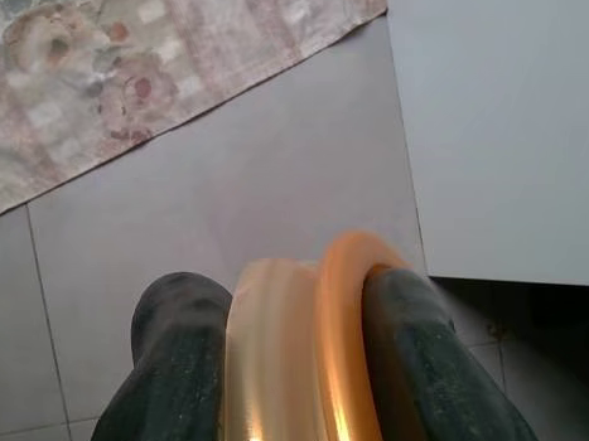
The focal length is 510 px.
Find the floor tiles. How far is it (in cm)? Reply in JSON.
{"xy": [213, 189], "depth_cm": 65.1}
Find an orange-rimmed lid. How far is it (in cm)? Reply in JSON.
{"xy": [341, 392], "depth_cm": 7.0}
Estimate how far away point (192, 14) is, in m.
0.636
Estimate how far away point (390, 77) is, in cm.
66.5
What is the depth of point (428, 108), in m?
0.600
